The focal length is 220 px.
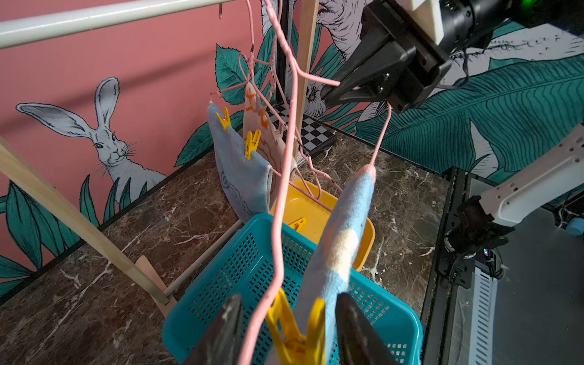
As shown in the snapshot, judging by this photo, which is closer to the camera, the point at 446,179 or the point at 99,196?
the point at 99,196

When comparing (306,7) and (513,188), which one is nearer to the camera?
(306,7)

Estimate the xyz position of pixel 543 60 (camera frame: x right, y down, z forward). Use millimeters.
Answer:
(600, -274, 531)

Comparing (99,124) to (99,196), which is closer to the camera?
(99,124)

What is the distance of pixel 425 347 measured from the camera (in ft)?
1.458

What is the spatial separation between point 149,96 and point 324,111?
2.130 ft

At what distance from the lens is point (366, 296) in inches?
16.22

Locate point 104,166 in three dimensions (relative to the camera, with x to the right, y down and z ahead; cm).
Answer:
(-45.0, -3.6, 51.0)

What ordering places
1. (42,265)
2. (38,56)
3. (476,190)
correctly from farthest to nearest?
1. (476,190)
2. (42,265)
3. (38,56)

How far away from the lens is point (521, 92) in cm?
58.4

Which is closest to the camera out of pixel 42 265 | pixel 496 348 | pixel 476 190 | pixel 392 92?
pixel 392 92

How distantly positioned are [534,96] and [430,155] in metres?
0.282

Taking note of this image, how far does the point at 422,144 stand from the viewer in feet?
2.600

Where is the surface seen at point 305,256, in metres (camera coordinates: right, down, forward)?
(0.026, 0.142, 0.453)

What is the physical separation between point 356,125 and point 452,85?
32.8 cm

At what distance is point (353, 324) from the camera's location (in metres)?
0.076

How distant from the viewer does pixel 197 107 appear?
667mm

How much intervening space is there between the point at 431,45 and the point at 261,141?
1.164ft

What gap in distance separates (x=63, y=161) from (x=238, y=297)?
0.579 meters

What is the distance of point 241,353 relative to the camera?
0.094m

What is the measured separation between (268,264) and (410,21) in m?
0.472

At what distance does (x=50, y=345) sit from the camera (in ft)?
1.275

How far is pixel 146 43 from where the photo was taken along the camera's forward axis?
1.578ft
